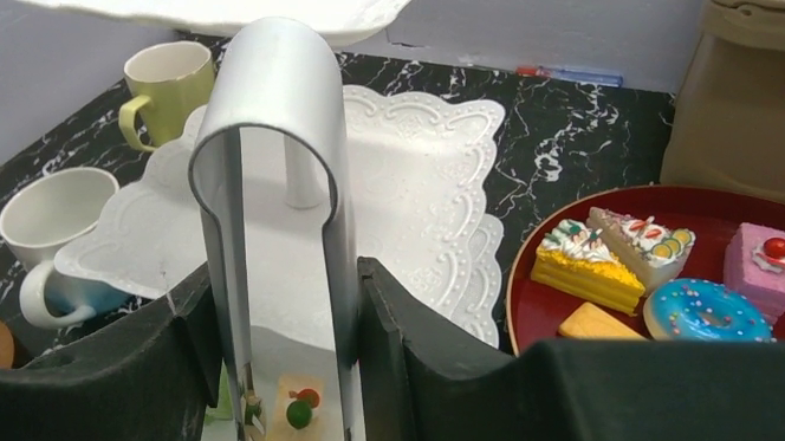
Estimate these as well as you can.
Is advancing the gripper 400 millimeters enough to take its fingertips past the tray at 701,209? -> yes
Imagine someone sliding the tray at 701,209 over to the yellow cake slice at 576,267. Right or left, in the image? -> left
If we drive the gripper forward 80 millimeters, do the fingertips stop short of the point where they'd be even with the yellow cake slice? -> yes
